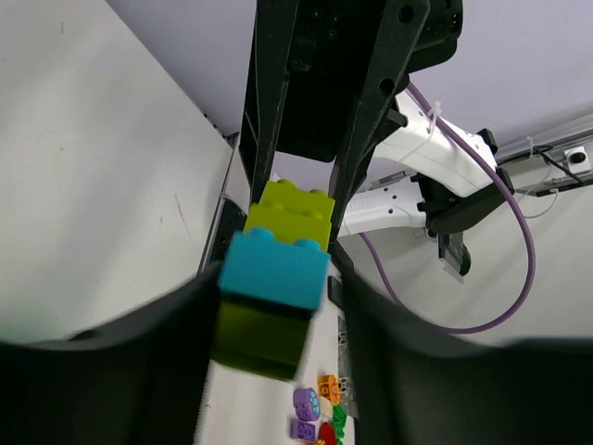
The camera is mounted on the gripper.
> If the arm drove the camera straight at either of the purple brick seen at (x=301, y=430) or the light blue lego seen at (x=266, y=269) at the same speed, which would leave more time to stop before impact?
The purple brick
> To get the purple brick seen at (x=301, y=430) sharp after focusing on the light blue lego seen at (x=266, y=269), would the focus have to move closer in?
No
